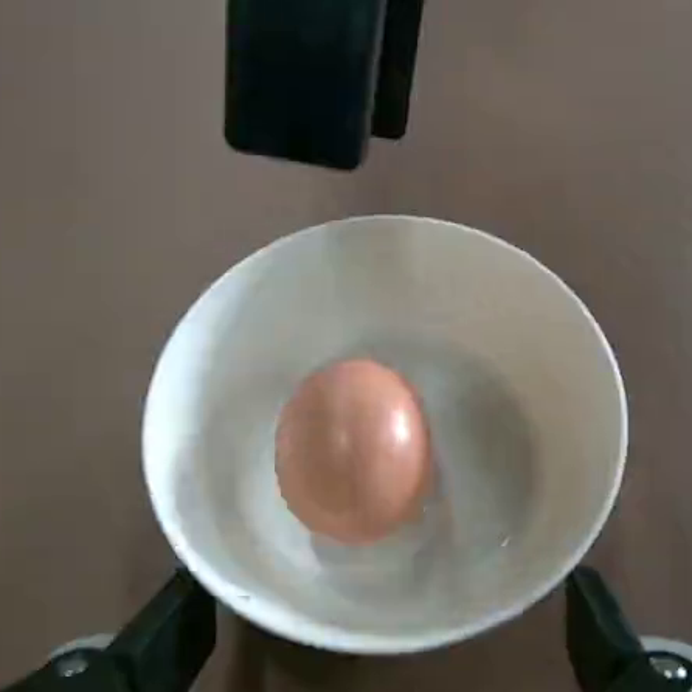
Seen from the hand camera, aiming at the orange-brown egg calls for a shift up.
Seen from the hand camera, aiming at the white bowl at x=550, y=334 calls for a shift up.
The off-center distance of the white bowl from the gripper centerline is 43 mm right.
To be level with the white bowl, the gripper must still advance 23 mm.
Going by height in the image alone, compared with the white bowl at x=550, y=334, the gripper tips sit lower.
